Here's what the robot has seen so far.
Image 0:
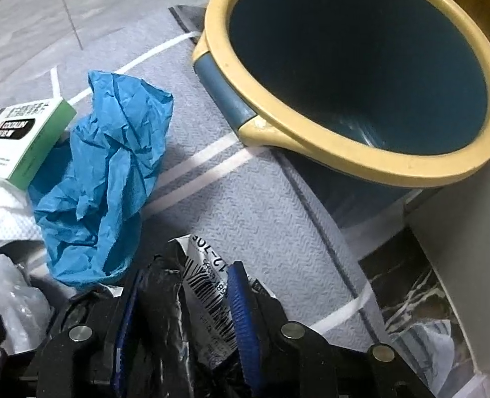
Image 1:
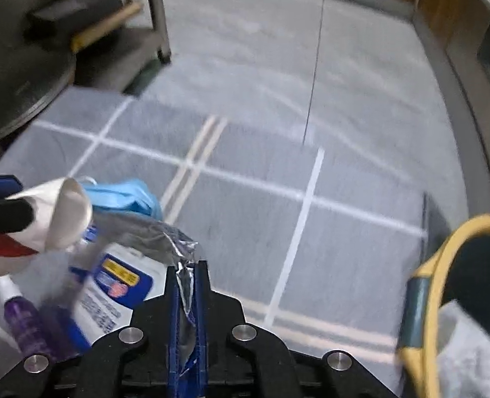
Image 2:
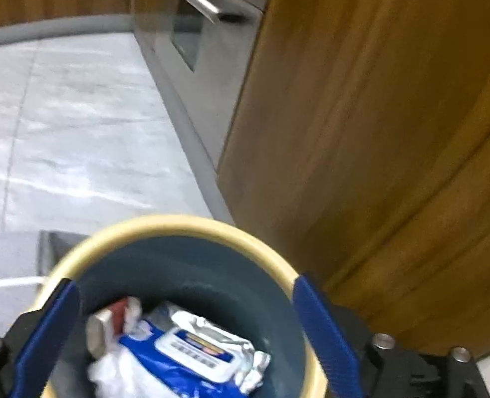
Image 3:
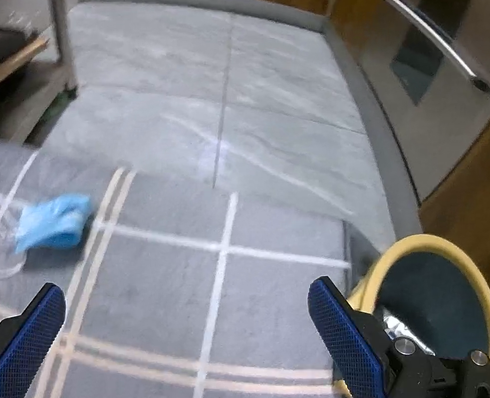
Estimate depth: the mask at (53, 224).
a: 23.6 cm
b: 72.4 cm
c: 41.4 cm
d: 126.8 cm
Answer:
a
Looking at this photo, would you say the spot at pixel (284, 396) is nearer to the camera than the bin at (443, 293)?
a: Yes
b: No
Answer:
a
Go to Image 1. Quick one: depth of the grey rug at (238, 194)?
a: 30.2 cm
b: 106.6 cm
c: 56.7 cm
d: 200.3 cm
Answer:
a
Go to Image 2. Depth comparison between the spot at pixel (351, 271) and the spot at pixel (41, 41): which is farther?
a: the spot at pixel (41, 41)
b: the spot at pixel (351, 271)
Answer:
a
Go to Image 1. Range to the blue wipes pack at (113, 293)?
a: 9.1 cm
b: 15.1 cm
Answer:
b
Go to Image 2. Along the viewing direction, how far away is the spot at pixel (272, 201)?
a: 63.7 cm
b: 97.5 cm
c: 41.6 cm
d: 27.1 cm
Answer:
c
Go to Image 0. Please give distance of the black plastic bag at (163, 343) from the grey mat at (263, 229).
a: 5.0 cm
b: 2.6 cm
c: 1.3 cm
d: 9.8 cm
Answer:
d
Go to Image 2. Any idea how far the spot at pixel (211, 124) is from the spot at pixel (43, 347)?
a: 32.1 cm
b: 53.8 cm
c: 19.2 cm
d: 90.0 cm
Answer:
b
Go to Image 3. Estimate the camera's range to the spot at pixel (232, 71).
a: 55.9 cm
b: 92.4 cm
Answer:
b
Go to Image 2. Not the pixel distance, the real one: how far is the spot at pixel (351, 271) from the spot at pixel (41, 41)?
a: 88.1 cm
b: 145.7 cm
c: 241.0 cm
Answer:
b
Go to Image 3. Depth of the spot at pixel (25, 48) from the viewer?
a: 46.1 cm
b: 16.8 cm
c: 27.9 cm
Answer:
a
